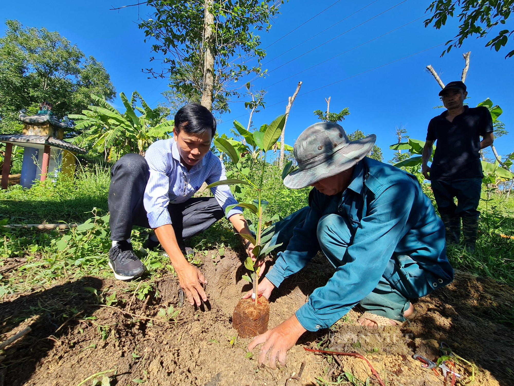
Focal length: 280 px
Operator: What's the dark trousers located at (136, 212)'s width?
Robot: about 39.2cm
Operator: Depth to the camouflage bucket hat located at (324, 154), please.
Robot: about 105.4cm
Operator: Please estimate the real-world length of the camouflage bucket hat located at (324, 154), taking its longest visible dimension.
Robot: about 38.1cm
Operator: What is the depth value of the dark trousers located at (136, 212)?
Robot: about 150.1cm
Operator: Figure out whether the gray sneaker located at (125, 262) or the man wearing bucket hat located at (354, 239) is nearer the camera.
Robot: the man wearing bucket hat
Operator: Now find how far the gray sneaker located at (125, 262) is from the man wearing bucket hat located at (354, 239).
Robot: about 105.3cm
